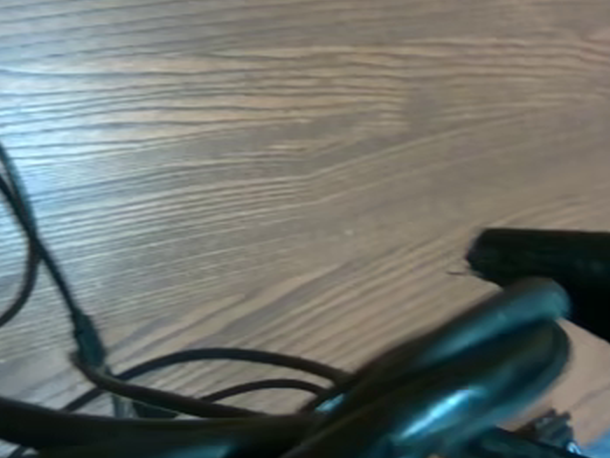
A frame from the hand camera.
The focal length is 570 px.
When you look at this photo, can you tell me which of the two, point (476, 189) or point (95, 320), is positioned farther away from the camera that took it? Point (476, 189)
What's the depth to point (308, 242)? 42.2 cm
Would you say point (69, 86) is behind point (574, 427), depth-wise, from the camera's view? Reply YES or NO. NO
